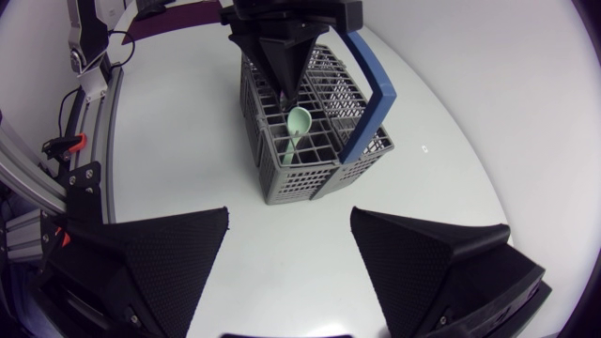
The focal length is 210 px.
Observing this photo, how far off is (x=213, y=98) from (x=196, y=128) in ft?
0.249

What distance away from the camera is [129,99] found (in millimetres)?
332

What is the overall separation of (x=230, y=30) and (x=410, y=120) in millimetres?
546

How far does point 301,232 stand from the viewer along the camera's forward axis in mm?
285

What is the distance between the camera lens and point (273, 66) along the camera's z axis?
0.179 meters

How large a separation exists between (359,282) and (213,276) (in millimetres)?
201

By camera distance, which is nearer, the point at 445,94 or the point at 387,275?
the point at 387,275

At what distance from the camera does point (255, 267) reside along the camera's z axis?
0.248 metres

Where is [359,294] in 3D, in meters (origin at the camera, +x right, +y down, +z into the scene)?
(0.096, 0.195, 0.250)

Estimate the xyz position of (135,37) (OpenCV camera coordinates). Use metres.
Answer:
(-0.479, -0.372, 0.444)

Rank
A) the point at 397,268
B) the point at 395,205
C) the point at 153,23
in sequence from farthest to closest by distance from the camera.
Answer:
the point at 153,23
the point at 395,205
the point at 397,268

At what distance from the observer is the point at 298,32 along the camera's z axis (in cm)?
15.0

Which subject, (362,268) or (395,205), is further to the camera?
(395,205)

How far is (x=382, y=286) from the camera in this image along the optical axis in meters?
0.072

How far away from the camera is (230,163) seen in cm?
31.5

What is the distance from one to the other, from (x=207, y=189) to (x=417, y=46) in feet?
2.569

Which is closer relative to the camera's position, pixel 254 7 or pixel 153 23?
pixel 254 7

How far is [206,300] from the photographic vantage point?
0.688 ft

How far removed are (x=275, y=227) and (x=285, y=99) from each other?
0.170 metres

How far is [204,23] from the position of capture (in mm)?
519

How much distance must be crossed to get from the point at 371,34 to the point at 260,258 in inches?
33.88

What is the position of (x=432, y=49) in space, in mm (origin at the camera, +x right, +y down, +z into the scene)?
(478, -371, 541)

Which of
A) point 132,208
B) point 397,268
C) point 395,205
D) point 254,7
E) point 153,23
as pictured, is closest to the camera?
point 397,268
